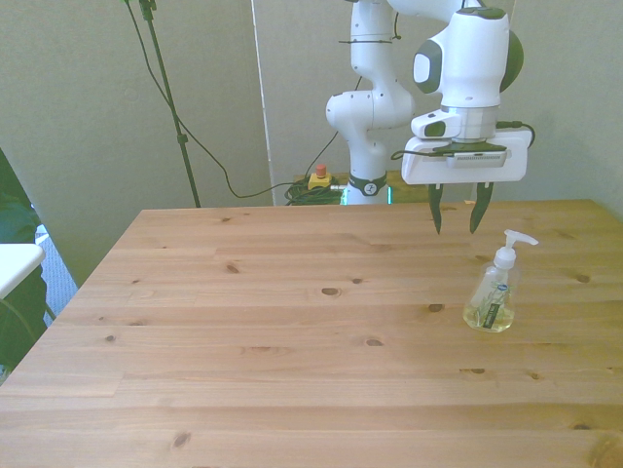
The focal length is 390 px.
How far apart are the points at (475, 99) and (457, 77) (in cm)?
4.2
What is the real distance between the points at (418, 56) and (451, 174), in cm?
20.1
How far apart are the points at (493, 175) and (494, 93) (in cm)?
13.3
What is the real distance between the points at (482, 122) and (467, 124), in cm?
2.0
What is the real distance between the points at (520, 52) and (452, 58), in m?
0.15
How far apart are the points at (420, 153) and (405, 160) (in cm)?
2.5
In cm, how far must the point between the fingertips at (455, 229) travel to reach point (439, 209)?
5.7
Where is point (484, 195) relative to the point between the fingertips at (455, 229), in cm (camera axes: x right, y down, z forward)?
3.3, -5.7, -4.3
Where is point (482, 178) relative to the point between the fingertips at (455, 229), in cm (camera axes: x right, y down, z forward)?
2.2, -8.2, -6.1
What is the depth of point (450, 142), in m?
0.61
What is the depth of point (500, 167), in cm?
62.0
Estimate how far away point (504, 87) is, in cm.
65.1
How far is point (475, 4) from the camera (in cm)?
68.0
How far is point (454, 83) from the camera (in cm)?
56.6
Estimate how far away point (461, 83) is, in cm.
55.7
